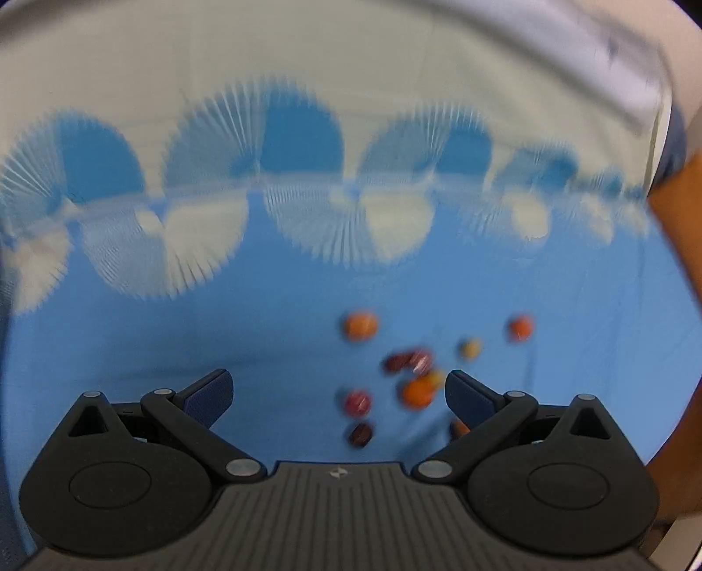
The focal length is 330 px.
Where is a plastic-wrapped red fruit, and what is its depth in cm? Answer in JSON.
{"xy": [356, 403], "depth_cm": 36.4}
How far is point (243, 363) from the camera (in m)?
0.368
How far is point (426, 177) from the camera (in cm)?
54.7
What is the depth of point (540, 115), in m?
0.472
